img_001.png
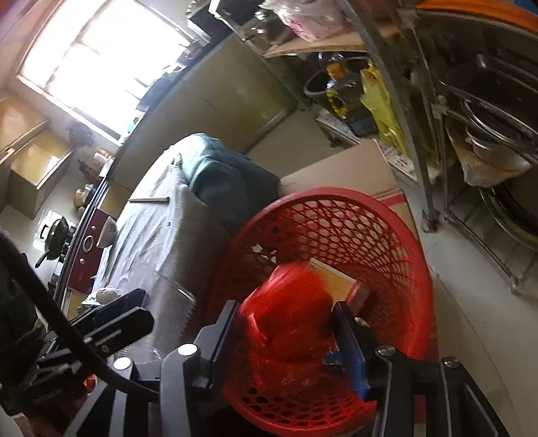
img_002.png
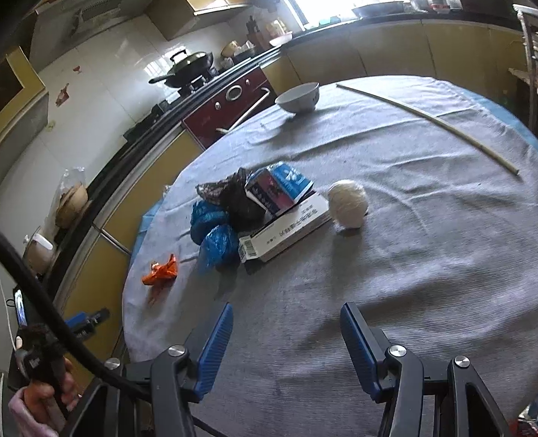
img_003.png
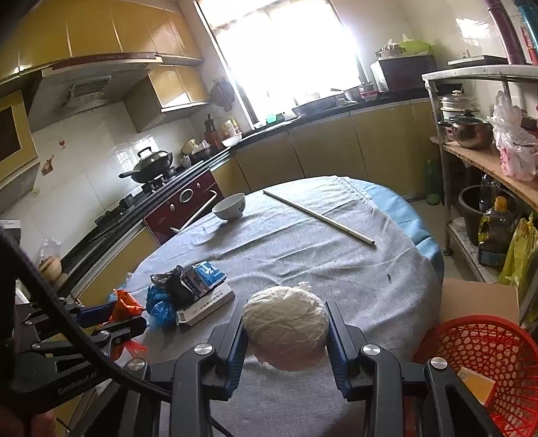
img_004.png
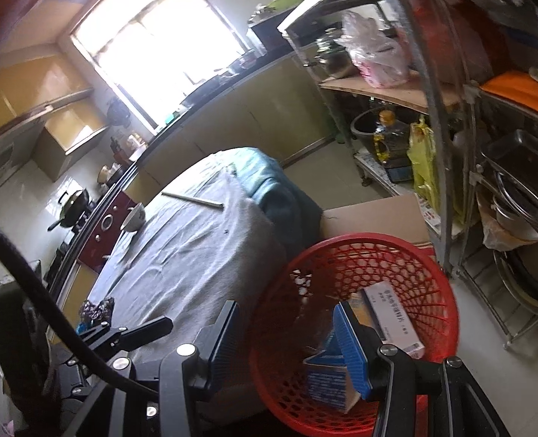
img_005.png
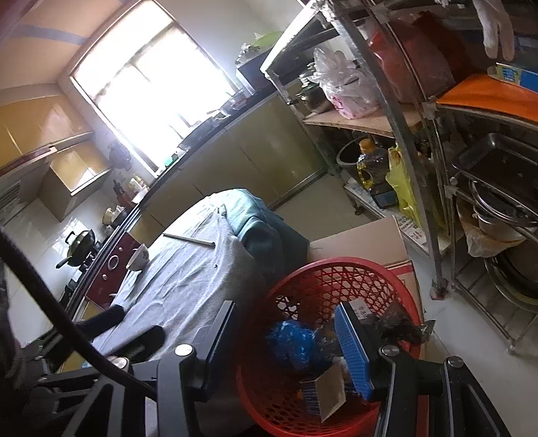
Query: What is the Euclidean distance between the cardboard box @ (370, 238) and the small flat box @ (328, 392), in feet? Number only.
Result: 1
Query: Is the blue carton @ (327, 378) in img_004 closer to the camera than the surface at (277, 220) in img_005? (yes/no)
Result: Yes.
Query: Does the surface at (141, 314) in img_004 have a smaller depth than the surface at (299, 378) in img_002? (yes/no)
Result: No.
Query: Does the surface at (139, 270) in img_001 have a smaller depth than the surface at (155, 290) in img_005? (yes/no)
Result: Yes.
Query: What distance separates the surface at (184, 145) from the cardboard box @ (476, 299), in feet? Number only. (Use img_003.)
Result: 7
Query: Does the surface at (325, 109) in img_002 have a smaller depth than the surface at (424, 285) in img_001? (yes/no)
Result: No.
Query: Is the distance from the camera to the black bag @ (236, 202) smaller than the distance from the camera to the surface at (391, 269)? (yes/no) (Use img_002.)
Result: No.
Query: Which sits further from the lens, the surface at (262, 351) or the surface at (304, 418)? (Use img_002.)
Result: surface at (262, 351)
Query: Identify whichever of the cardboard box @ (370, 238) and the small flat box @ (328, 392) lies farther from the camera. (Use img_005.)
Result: cardboard box
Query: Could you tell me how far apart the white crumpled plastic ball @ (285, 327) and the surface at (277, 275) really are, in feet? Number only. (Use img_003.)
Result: 1
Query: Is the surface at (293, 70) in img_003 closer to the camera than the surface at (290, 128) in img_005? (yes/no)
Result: No.
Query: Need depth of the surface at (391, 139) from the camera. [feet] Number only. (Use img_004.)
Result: 2
